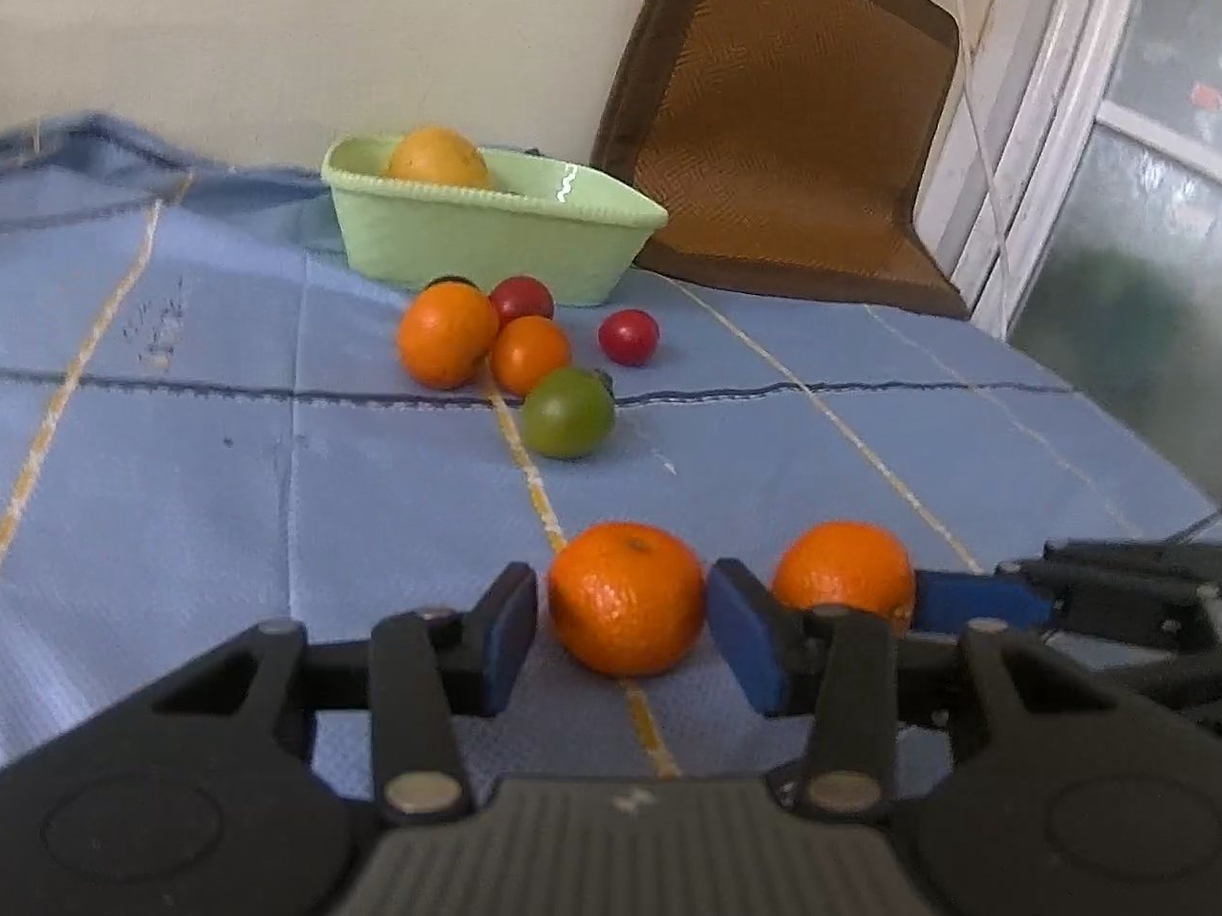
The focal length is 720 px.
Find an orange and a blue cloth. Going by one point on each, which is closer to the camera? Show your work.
Orange: at (626, 599), depth ~ 14.9 cm
Blue cloth: at (167, 484), depth ~ 17.0 cm
Compare the depths: 14.9 < 17.0
Closer to the camera: orange
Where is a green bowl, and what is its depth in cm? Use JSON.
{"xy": [482, 226], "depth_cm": 30.9}
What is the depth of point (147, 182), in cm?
34.5
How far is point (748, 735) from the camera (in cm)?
15.9
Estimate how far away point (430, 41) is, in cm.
42.1
